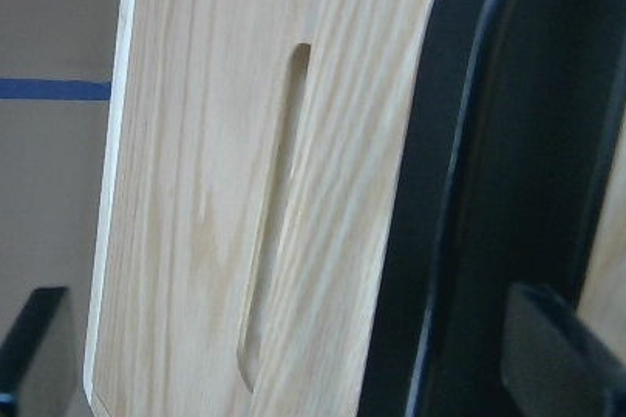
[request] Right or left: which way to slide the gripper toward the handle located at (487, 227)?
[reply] right
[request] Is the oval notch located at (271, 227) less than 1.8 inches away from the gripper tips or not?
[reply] no
